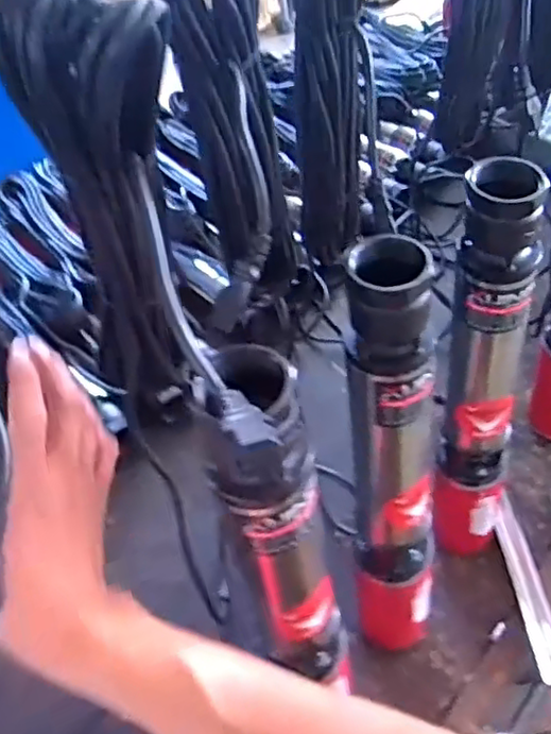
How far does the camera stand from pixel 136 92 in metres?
0.38

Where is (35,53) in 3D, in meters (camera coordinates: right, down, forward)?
(-0.124, -0.164, 0.351)

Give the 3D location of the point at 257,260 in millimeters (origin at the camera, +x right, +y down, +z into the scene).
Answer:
(-10, -67, 421)

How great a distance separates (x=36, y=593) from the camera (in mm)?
401

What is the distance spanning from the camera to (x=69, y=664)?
40.4cm

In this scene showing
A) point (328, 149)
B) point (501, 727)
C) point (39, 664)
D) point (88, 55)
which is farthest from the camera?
point (501, 727)

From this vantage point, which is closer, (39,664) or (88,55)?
(88,55)

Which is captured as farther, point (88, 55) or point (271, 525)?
point (271, 525)

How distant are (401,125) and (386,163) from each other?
12.1cm

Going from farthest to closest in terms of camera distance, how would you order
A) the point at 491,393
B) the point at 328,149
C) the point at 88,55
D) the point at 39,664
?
the point at 491,393 > the point at 328,149 > the point at 39,664 > the point at 88,55

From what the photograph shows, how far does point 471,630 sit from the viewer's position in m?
0.81

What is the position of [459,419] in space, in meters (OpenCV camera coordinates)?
(0.176, 0.047, 0.646)

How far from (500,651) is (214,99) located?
26.37 inches

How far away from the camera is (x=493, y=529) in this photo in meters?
0.85

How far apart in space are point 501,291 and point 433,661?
0.47 meters

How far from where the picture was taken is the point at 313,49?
49.0 centimetres

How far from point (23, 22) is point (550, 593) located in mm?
785

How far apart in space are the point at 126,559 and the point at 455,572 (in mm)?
410

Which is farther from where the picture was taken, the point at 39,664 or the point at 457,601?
the point at 457,601

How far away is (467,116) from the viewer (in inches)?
29.63

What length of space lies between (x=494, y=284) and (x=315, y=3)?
249mm

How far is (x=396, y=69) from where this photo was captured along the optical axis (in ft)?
4.69

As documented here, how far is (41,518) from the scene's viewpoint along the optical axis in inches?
16.19
